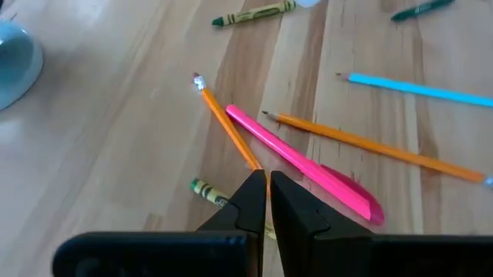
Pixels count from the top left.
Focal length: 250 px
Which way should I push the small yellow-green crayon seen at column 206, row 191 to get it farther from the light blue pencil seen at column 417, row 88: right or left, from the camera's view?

left

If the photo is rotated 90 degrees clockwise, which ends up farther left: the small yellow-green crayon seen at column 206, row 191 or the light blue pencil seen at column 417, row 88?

the small yellow-green crayon

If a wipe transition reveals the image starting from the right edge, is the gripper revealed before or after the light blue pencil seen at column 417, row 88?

after

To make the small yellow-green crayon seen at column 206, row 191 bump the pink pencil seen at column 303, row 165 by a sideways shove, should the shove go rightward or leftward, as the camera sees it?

rightward

